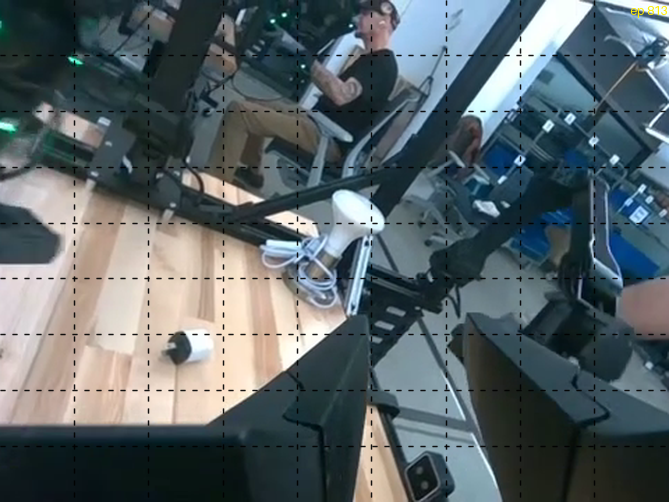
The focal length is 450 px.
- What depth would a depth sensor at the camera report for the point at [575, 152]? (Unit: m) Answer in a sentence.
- Seen from the camera, the point at [575, 152] lies at a depth of 4.87 m.
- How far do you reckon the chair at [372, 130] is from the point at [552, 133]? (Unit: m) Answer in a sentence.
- The actual distance between the chair at [372, 130] and the point at [552, 133] is close to 3.38 m.
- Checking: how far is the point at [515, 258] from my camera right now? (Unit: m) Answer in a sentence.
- The point at [515, 258] appears at a camera distance of 5.54 m.
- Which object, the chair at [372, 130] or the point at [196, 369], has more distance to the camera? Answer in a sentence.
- Between the chair at [372, 130] and the point at [196, 369], the greater distance from the camera belongs to the chair at [372, 130].
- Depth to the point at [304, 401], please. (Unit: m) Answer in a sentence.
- Looking through the camera, the point at [304, 401] is about 0.06 m away.
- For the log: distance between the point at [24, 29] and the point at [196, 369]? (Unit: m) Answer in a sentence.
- In the real scene, the point at [24, 29] and the point at [196, 369] are separated by 0.36 m, point to point.
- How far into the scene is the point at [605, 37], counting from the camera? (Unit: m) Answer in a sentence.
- In this image, the depth of the point at [605, 37] is roughly 4.55 m.
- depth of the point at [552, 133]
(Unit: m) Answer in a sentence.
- The scene depth at the point at [552, 133] is 4.80 m.
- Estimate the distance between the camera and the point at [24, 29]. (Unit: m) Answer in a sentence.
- Measured from the camera, the point at [24, 29] is 0.25 m away.
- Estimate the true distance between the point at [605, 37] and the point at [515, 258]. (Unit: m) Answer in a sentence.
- The point at [515, 258] lies at a distance from the point at [605, 37] of about 2.65 m.
